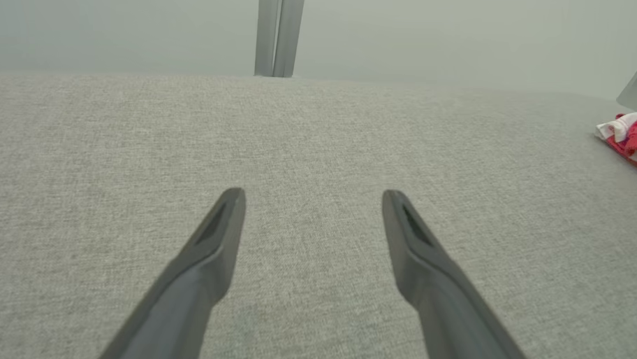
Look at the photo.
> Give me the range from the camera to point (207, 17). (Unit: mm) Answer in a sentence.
From the viewpoint of this photo, point (207, 17) is 545 mm away.
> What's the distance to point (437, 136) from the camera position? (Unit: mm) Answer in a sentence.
The depth of point (437, 136) is 283 mm.
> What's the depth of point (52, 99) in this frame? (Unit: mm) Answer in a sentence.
From the viewpoint of this photo, point (52, 99) is 231 mm away.
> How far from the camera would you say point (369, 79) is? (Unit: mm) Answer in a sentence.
Looking through the camera, point (369, 79) is about 710 mm away.
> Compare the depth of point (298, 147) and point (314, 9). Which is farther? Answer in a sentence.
Comparing how far point (298, 147) and point (314, 9) are from the camera, the farther is point (314, 9).
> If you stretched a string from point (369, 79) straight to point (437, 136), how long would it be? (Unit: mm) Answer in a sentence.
The distance separating point (369, 79) and point (437, 136) is roughly 460 mm.
